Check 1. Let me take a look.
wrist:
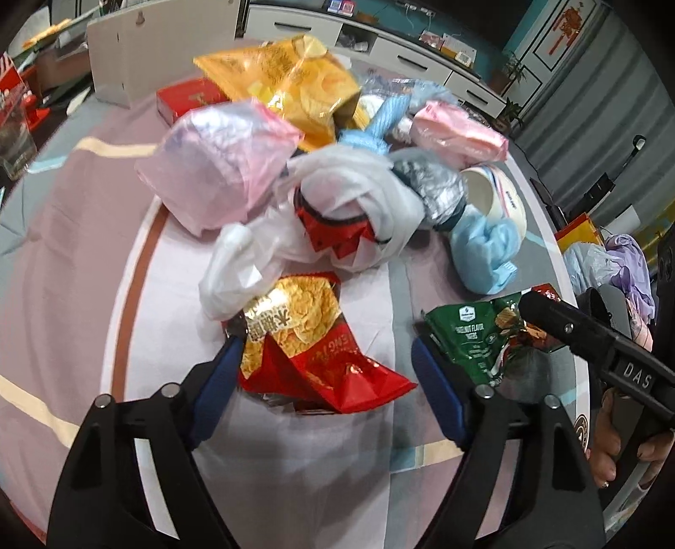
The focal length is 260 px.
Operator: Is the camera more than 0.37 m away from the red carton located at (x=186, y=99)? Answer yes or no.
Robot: no
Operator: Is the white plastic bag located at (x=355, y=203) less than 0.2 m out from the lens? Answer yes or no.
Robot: yes
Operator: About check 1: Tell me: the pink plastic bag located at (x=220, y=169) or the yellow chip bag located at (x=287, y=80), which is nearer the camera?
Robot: the pink plastic bag
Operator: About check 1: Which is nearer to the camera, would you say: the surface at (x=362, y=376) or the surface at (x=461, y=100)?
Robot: the surface at (x=362, y=376)
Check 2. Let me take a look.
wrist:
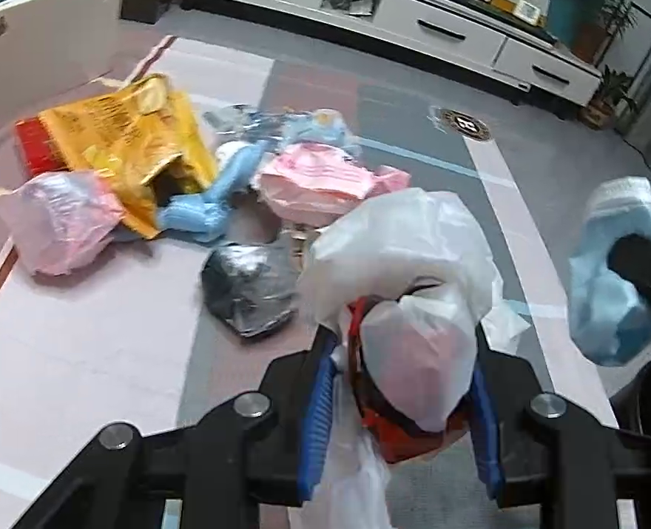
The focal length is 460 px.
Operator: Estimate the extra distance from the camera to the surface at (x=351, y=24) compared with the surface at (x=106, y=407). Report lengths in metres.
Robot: around 1.513 m
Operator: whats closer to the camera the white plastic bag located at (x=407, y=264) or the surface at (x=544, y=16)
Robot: the white plastic bag located at (x=407, y=264)
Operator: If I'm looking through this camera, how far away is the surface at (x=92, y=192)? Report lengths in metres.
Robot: around 0.268 m
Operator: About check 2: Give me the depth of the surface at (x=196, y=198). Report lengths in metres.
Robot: around 0.330 m
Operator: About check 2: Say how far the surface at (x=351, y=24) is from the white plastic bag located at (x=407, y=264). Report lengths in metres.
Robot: around 1.951 m
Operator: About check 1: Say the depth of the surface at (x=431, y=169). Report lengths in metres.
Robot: around 0.148 m
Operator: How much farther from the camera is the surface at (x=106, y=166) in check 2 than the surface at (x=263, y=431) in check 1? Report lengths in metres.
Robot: 0.199 m
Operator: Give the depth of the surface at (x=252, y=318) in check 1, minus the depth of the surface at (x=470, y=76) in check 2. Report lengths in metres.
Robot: -1.832 m
